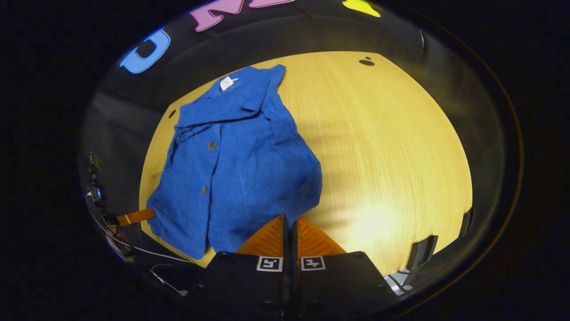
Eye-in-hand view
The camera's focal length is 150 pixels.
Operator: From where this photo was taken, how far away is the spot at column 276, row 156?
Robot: About 234 mm
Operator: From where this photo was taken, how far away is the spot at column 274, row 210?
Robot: About 197 mm
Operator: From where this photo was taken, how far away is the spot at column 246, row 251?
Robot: About 81 mm
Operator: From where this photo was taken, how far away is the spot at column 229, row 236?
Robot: About 192 mm
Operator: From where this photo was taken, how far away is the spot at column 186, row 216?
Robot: About 231 mm
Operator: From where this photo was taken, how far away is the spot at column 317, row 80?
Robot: About 303 mm
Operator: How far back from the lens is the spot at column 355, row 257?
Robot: About 61 mm
